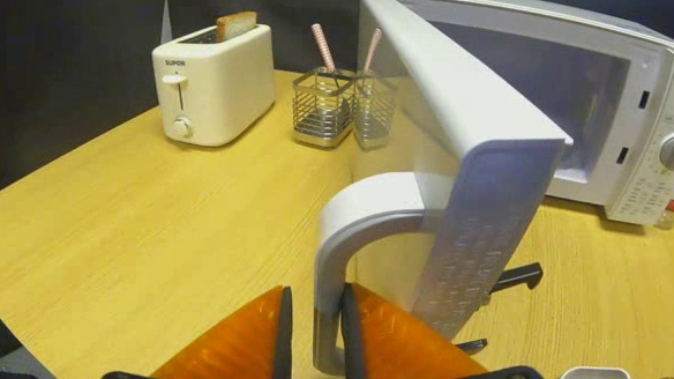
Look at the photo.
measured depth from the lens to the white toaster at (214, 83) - 45.4 centimetres
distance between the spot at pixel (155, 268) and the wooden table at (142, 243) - 4.7 centimetres
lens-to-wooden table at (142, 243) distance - 35.8 centimetres
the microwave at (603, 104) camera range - 35.1 centimetres
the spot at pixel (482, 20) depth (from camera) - 31.0 centimetres
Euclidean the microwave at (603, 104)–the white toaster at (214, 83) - 48.7 centimetres
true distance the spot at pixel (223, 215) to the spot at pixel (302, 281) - 13.5 centimetres
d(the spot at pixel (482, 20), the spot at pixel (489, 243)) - 30.1 centimetres
